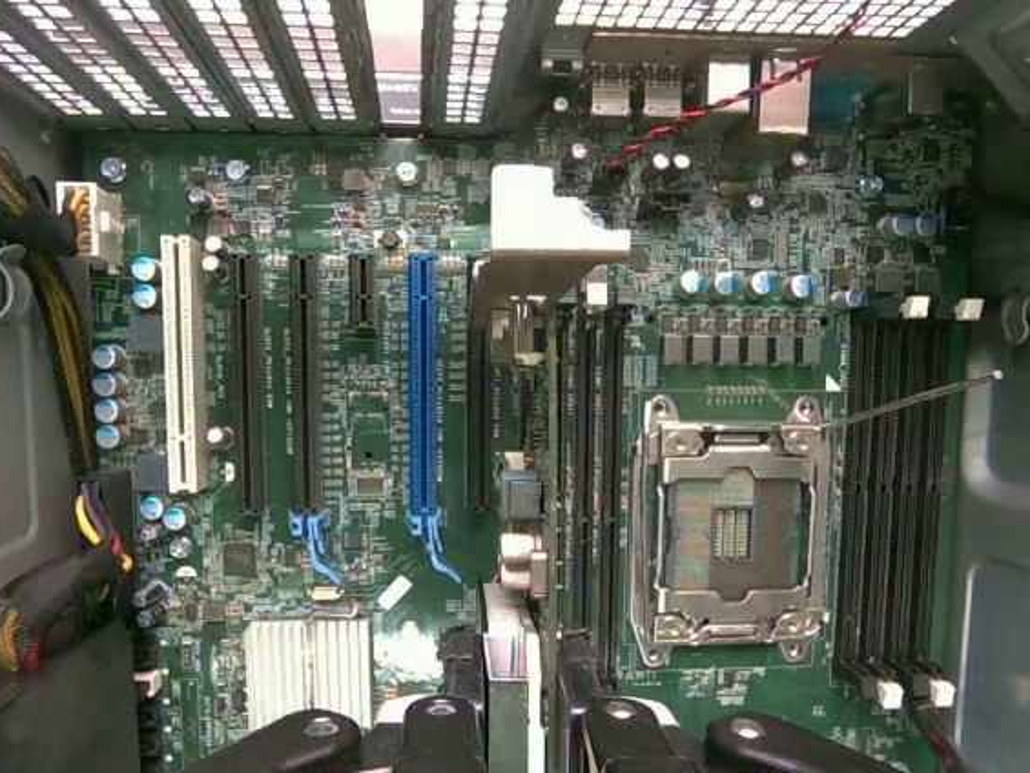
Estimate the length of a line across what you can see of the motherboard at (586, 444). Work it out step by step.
Real span ≈ 31.3 cm
Opposite edges: (101, 446), (956, 444)
Apparent span = sqrt((956 - 101)^2 + (446 - 444)^2) = 855 px
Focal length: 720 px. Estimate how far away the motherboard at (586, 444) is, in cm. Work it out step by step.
Distance = focal length * real span / apparent span = 720 * 31.3 / 855 = 26.4 cm
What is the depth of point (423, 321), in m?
0.25
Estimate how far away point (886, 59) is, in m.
0.23
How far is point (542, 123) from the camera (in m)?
0.25
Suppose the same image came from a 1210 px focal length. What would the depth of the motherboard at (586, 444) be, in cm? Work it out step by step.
Distance = focal length * real span / apparent span = 1210 * 31.3 / 855 = 44.3 cm
